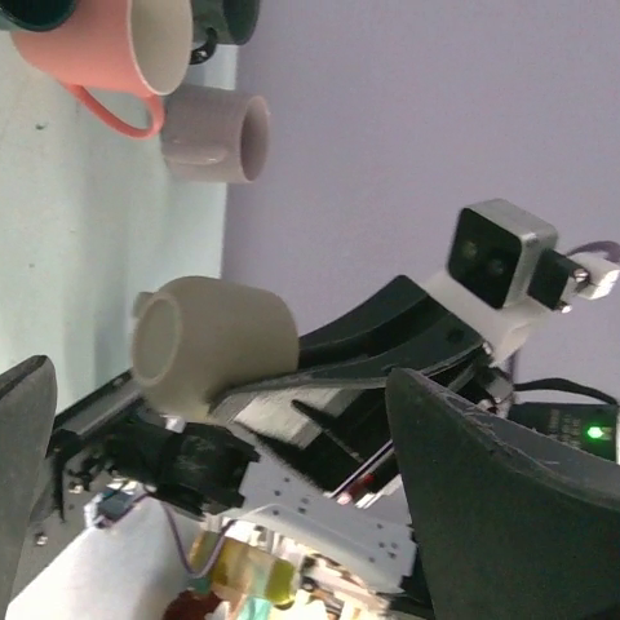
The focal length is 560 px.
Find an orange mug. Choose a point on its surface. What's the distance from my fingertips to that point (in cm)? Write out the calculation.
Where the fingertips would meet: at (223, 378), depth ≈ 14.9 cm
Orange mug: at (118, 51), depth ≈ 33.5 cm
Ahead = object depth - fingertip depth = 33.5 - 14.9 = 18.6 cm
Right of the fingertips ≈ -6.6 cm
Down from the fingertips ≈ -17.6 cm
Total distance = √(ahead² + right² + down²) = √(18.6² + (-6.6)² + (-17.6)²) = 26.4 cm
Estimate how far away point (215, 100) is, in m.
0.560
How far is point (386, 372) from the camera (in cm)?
23.6
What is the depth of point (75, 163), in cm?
46.2
